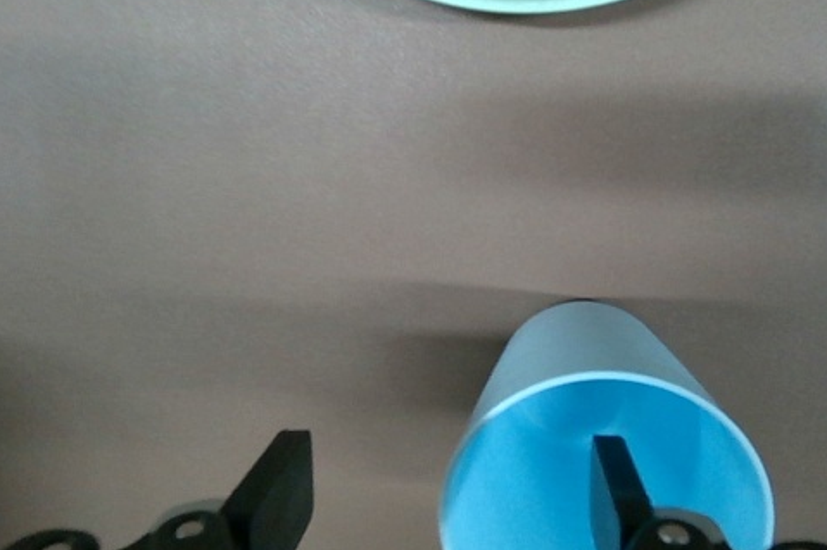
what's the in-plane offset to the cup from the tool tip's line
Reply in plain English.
Move the gripper 3.1 centimeters right and 3.3 centimeters up.
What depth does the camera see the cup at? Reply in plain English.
The camera is 14.8 centimeters from the cup.
